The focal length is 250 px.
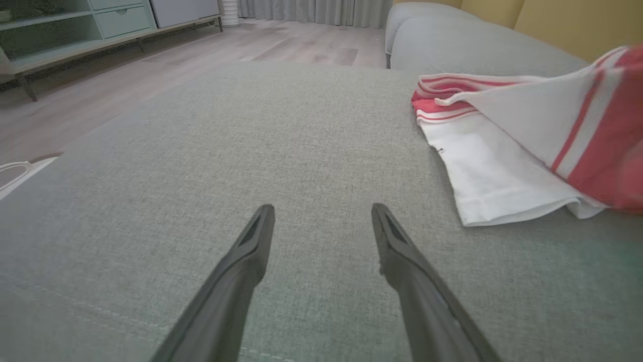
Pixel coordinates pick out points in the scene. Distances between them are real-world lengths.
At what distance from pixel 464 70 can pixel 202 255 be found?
64.8cm

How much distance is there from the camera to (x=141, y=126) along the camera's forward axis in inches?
9.98

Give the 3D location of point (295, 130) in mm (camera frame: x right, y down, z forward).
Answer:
(-26, -61, 240)

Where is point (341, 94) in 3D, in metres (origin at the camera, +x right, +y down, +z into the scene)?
(0.024, -0.122, 0.304)

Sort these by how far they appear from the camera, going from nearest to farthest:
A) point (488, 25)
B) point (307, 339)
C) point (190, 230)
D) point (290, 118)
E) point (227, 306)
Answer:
point (227, 306)
point (307, 339)
point (190, 230)
point (290, 118)
point (488, 25)

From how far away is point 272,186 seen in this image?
0.189m

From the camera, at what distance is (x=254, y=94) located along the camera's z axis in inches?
12.06

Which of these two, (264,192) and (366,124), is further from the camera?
(366,124)

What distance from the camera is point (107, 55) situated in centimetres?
167.3

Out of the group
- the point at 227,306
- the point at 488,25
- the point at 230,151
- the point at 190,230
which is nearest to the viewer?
the point at 227,306

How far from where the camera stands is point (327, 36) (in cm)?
243.7

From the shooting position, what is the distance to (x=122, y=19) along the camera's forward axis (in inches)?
56.48

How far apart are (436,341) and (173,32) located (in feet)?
10.114

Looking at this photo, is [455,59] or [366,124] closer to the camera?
[366,124]

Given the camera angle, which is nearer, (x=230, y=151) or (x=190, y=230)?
(x=190, y=230)

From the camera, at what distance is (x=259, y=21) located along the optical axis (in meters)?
3.023

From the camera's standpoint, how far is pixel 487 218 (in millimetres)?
161

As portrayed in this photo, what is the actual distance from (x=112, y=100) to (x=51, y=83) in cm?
56.6

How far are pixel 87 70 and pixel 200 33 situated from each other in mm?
1209

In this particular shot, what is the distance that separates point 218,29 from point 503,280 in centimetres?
320.0

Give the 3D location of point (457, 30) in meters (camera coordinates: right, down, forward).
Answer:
(0.491, -0.590, 0.865)

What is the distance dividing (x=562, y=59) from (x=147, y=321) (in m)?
1.048

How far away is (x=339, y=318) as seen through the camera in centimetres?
12.9
